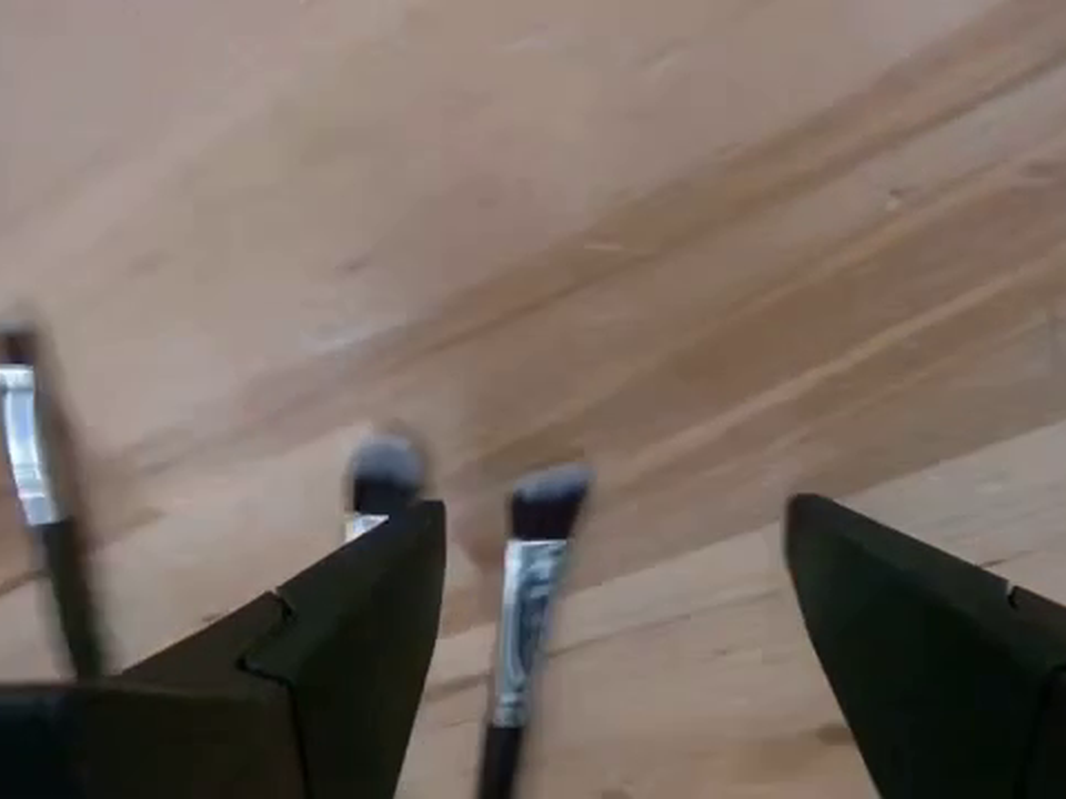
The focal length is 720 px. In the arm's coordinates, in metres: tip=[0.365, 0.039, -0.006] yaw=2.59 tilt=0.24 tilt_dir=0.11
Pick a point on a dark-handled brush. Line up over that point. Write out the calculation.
Dark-handled brush: pixel (551, 491)
Going straight down, the gripper lands at: (635, 504)
Gap right in the picture ≈ -0.013 m
Gap up in the picture ≈ 0.002 m
Picture right, in the arm's axes = (cos(yaw), sin(yaw)) = (cos(2.59), sin(2.59)) = (-0.852, 0.524)
Picture up, in the arm's axes = (-sin(yaw), cos(yaw)) = (-0.524, -0.852)
Move = gap right × picture right + gap up × picture up = -0.013 × (-0.852, 0.524) + 0.002 × (-0.524, -0.852) = (0.010, -0.009) m
Target = tip + move = (0.365, 0.039) + (0.010, -0.009) = (0.375, 0.030) m
Length of the move = √(0.010² + (-0.009)²) = 0.013 m
Already lined up (within 0.02 m)? 0.013 < 0.02, so yes
